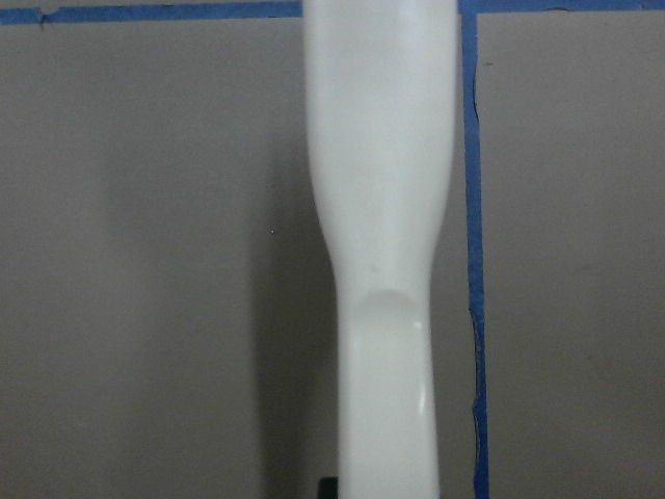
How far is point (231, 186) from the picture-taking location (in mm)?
305

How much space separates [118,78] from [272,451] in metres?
0.256

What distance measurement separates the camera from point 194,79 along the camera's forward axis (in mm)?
303

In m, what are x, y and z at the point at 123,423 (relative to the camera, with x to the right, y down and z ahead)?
(-0.134, 0.112, 0.305)

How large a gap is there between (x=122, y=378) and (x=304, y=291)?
128 mm

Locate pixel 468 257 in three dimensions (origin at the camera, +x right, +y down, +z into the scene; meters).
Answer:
(0.087, 0.006, 0.311)

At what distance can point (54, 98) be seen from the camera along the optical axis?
0.300 metres

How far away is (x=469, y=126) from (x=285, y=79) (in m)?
0.121

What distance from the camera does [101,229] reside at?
303 millimetres

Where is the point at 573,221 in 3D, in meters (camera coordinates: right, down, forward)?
(0.156, -0.017, 0.313)

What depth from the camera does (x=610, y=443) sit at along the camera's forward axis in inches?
12.42

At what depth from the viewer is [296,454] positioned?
1.012 ft

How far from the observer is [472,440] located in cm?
31.2

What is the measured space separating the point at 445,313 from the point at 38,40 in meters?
0.309

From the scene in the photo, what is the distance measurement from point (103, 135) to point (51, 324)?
12.4 centimetres

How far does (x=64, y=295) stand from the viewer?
30.3 centimetres

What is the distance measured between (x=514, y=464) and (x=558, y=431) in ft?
0.117

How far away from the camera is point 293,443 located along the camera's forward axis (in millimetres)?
308
